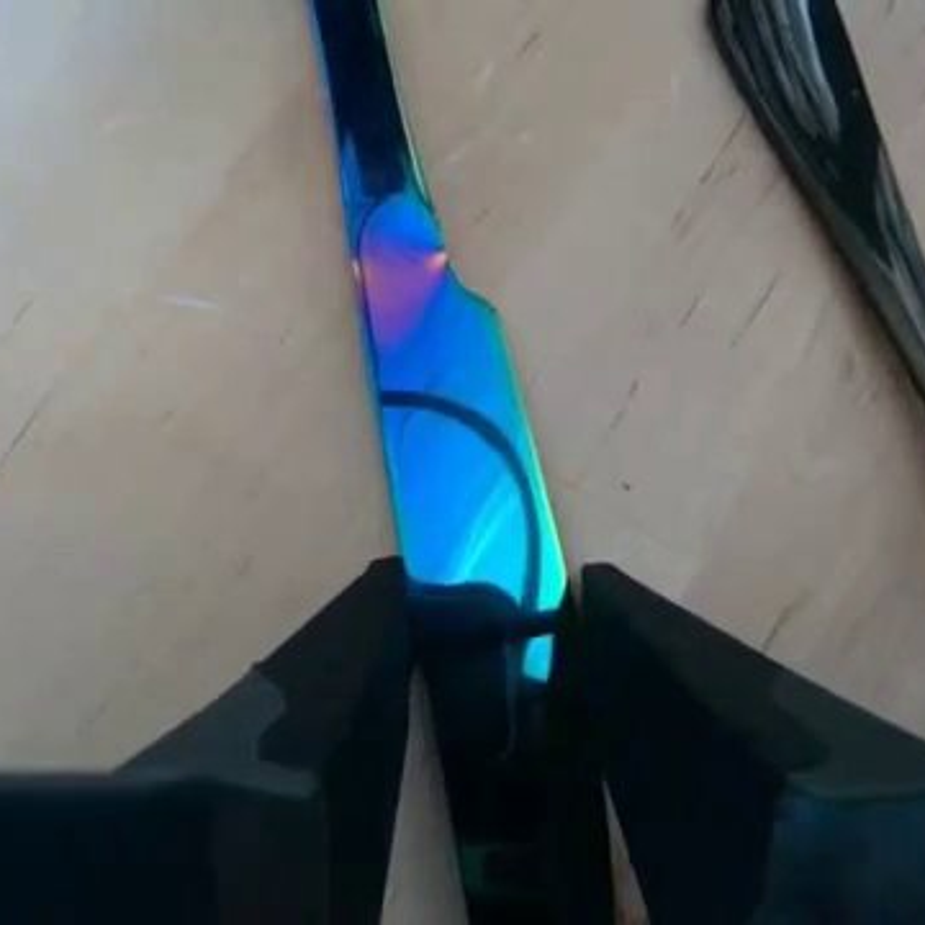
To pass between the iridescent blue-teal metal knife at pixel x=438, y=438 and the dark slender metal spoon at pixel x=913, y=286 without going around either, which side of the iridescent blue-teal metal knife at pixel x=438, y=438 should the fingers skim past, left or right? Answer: Right
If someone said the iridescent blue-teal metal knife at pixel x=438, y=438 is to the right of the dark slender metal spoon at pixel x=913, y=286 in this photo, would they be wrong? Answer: Yes
